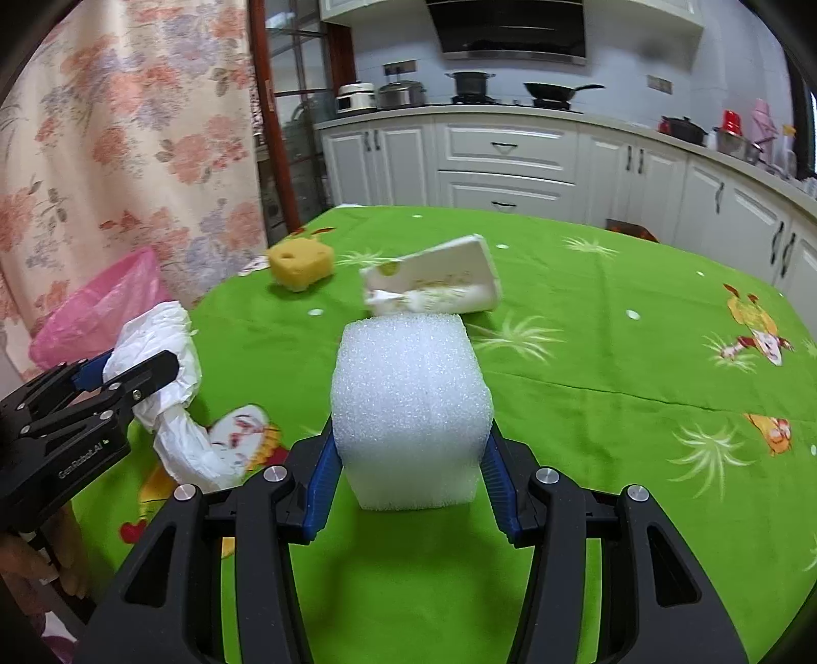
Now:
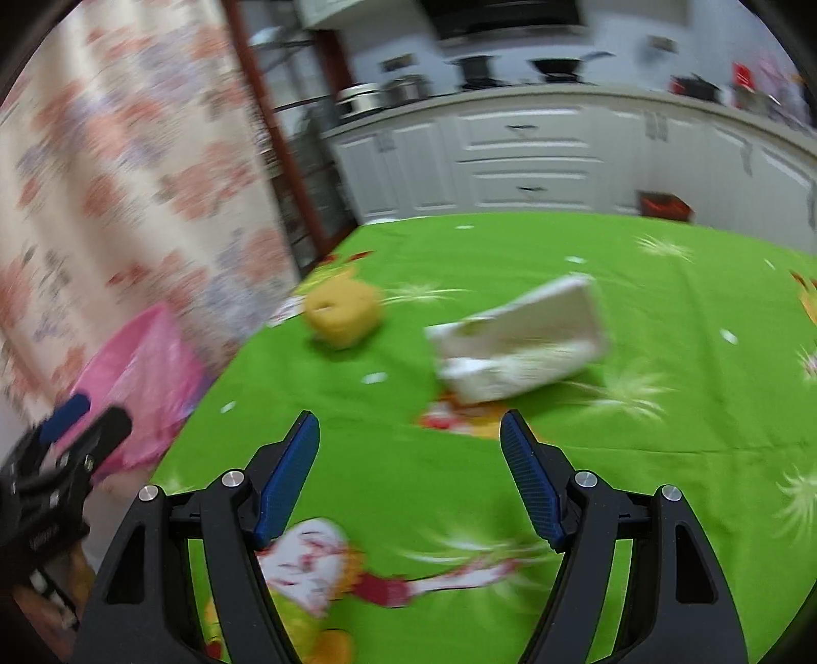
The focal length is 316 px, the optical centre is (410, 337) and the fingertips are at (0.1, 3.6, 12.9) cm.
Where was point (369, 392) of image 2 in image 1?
[309, 321]
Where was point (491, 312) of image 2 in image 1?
[405, 257]
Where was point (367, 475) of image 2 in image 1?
[294, 374]
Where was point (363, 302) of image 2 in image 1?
[318, 255]
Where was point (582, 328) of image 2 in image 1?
[478, 277]
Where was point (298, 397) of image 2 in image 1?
[251, 322]
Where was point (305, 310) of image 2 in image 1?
[270, 261]
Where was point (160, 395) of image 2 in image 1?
[137, 317]
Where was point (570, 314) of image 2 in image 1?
[468, 265]
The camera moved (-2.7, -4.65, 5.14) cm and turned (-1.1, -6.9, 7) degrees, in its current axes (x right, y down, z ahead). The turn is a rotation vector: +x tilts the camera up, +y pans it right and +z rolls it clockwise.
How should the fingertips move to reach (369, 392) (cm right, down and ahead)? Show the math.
Same point in image 1: (309, 321)
Lens distortion: small
Without the rotation = (309, 321) rotated by (1.1, 6.9, -7) degrees = (348, 325)
Parallax in y = 325 − 392 = -67 px
Pixels from centre = 325 − 337 = -12 px
Depth = (focal length × move down − pixels from centre × move ahead) / parallax = (316 × (-4.65) − (-12) × 5.14) / (-67) = (-1469.4 − (-61.68)) / (-67) = -1407.72 / (-67) = 21.0 cm
Right of the camera = (x − centre x) × depth / focal length = (369 − 410) × 21.0 / 316 = -2.7 cm
Down from the camera = (y − centre y) × depth / focal length = (392 − 337) × 21.0 / 316 = 3.7 cm
Offset = (right, down, depth) − fingertips = (-2.7, 3.7, 21.0) − (0.1, 3.6, 12.9) = (-2.8, 0.1, 8.1) cm
Between the fingers? no
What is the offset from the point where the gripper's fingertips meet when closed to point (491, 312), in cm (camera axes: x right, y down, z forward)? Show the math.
Same point in image 1: (405, 257)
Lens distortion: small
Without the rotation = (405, 257) rotated by (1.1, 6.9, -7) degrees = (433, 249)
Parallax in y = 249 − 312 = -63 px
Pixels from centre = 249 − 337 = -88 px
Depth = (focal length × move down − pixels from centre × move ahead) / parallax = (316 × (-4.65) − (-88) × 5.14) / (-63) = (-1469.4 − (-452.32)) / (-63) = -1017.08 / (-63) = 16.1 cm
Right of the camera = (x − centre x) × depth / focal length = (491 − 410) × 16.1 / 316 = 4.1 cm
Down from the camera = (y − centre y) × depth / focal length = (312 − 337) × 16.1 / 316 = -1.3 cm
Offset = (right, down, depth) − fingertips = (4.1, -1.3, 16.1) − (0.1, 3.6, 12.9) = (4.0, -4.9, 3.2) cm
Between the fingers? no
